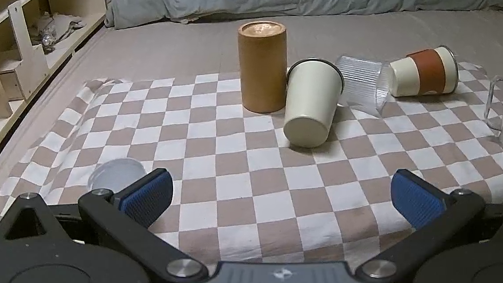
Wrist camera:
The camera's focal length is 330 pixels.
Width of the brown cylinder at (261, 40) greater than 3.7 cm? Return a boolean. true
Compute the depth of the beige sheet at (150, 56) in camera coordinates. 82 cm
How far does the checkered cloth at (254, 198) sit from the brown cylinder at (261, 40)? 20 cm
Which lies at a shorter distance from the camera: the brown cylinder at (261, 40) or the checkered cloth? the checkered cloth
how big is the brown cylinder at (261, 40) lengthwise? 13 cm
